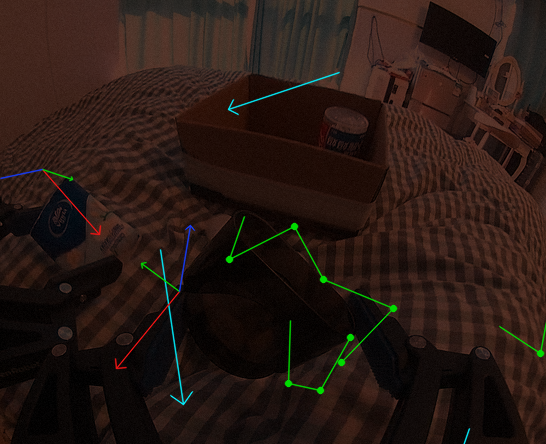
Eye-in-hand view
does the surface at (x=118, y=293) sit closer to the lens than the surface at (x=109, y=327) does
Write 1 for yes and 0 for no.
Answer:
0
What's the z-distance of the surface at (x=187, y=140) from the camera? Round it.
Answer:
0.25 metres
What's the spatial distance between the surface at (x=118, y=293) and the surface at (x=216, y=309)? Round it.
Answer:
0.12 metres
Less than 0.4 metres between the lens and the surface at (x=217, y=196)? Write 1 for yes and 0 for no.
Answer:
1
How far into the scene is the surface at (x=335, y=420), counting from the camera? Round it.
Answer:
0.09 metres
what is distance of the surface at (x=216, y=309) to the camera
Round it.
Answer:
0.10 metres
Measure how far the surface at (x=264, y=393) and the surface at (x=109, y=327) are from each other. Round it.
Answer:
0.12 metres
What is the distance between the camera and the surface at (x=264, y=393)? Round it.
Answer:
0.13 metres
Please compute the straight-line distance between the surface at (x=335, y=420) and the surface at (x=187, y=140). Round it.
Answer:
0.27 metres
